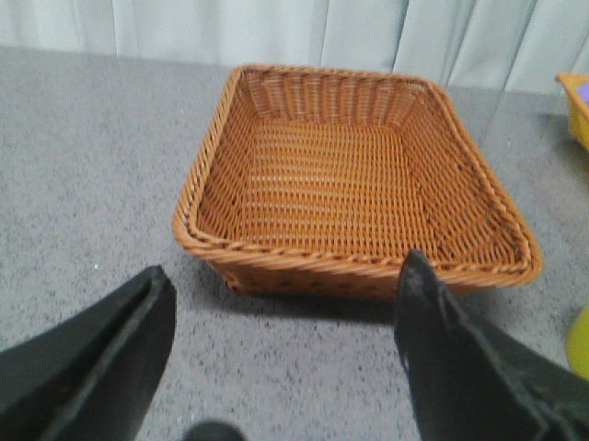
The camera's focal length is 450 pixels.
> Determine whether the spot at (x=155, y=390) or the spot at (x=137, y=200) is closer to the camera.
The spot at (x=155, y=390).
> In terms of distance from the camera, does the spot at (x=249, y=240) exceed the spot at (x=55, y=409)? Yes or no?
Yes.
> distance from camera to the spot at (x=153, y=319)?
Around 0.096 metres.
> From where this photo was taken, how far away is the spot at (x=87, y=289)?
Around 0.322 metres.
> Find the depth of the spot at (x=202, y=51).
Around 0.703 metres.
